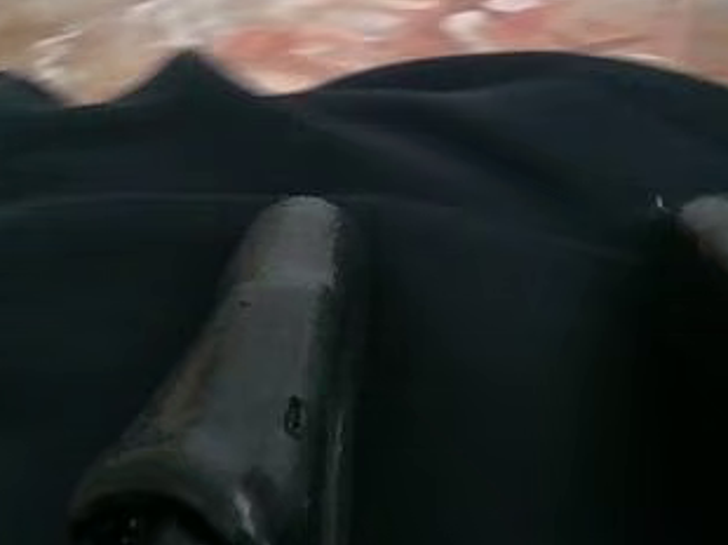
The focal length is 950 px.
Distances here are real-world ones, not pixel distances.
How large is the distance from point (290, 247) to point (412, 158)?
5.9 centimetres

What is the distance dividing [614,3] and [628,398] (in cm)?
34.2

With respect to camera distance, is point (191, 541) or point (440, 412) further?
point (440, 412)

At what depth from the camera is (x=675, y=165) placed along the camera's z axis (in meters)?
0.139

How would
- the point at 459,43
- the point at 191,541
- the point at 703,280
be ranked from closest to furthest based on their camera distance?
1. the point at 191,541
2. the point at 703,280
3. the point at 459,43

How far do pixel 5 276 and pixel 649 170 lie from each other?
0.293ft

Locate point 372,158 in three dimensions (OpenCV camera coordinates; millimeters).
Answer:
(1, -17, 136)

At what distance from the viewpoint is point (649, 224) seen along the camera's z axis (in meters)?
0.108

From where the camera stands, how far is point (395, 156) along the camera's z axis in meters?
0.136

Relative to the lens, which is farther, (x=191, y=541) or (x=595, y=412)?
(x=595, y=412)

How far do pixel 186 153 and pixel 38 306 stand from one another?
4.0cm

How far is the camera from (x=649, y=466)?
0.088 meters

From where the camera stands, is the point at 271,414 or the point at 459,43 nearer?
the point at 271,414

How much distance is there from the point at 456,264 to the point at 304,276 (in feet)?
0.108

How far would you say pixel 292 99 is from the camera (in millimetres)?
152

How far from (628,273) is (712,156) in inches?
1.91

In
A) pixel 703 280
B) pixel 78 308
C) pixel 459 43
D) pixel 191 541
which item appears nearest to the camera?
pixel 191 541

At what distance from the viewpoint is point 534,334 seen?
99mm

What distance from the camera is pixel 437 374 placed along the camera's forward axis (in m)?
0.096

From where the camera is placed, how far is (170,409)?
0.065 meters

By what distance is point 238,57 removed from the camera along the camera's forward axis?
387 mm

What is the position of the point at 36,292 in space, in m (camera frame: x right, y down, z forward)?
(-0.039, 0.002, 0.112)

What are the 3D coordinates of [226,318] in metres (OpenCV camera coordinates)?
(-0.011, 0.003, 0.073)
